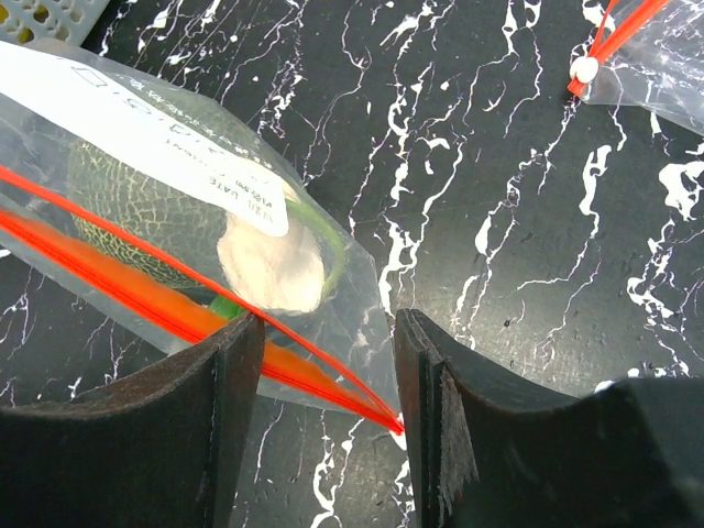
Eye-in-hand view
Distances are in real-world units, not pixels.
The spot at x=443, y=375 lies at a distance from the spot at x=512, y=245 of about 22.5 centimeters.
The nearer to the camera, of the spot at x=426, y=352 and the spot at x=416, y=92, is the spot at x=426, y=352.
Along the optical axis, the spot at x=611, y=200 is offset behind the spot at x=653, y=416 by 25.4 centimeters.
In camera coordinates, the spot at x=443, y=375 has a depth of 8.8 centimeters.
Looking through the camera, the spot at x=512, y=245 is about 29.1 centimeters away.
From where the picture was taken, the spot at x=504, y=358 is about 27.7 centimeters away.
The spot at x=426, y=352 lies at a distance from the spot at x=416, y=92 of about 27.6 centimeters.
